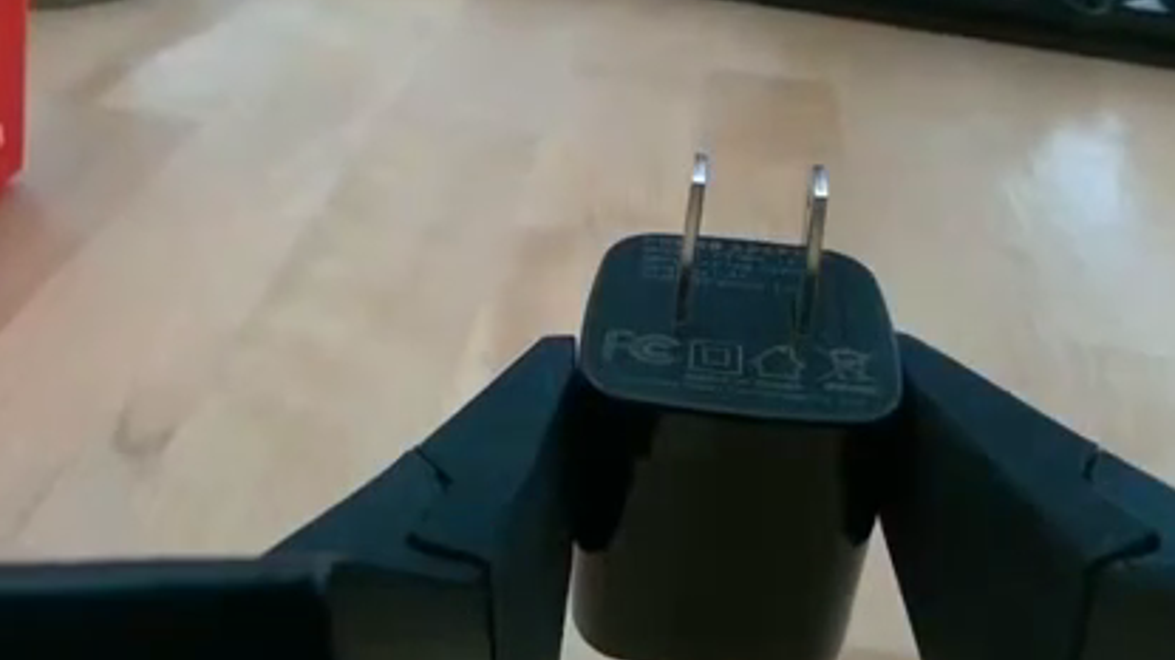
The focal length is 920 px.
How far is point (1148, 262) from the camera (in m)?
0.259
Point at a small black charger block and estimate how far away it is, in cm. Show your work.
Location: (743, 378)
Opposite edges: (576, 403), (883, 434)
Size in the image = √((883 − 576)² + (434 − 403)²) = 309 px
Actual size ≈ 2.8 cm
Depth = focal length × actual size ÷ size in the image = 920 × 2.8 ÷ 309 = 8.3 cm
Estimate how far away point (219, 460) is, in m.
0.167
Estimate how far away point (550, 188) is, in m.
0.253
